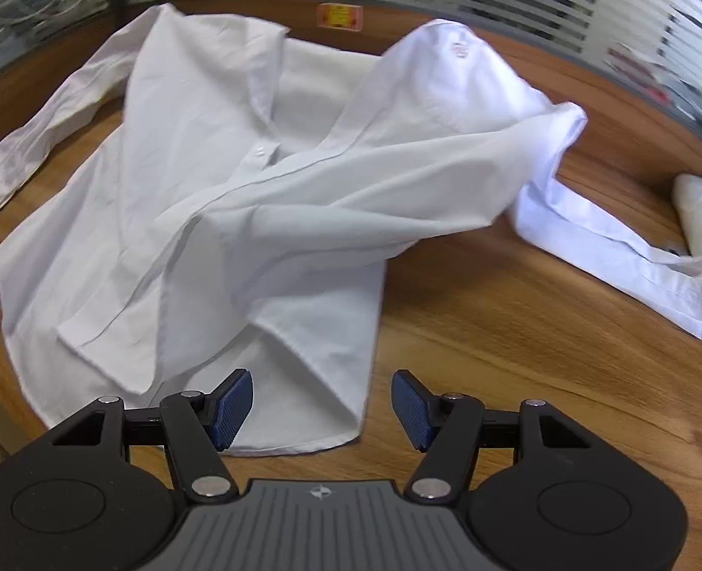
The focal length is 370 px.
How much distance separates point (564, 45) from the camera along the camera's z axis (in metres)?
0.347

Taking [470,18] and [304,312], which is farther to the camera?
[470,18]

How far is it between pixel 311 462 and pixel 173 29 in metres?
0.524

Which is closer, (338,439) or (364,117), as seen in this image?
(338,439)

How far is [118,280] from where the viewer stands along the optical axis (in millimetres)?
257

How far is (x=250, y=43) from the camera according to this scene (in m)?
0.364

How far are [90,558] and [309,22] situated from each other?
0.557 meters

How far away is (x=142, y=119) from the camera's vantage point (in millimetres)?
338

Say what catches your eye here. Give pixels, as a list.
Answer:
- shirt [358,187]

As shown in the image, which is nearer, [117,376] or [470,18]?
[117,376]

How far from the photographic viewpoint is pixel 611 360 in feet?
0.873

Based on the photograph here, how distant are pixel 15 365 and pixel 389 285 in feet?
1.083

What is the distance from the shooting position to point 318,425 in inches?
8.55

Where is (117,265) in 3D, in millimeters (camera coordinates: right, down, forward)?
(-191, -17, 263)

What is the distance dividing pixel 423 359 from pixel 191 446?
0.215m

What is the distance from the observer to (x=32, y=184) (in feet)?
1.142

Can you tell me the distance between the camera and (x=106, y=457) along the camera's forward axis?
5.1 cm

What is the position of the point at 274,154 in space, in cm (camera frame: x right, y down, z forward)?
(-7.8, -13.5, 36.4)
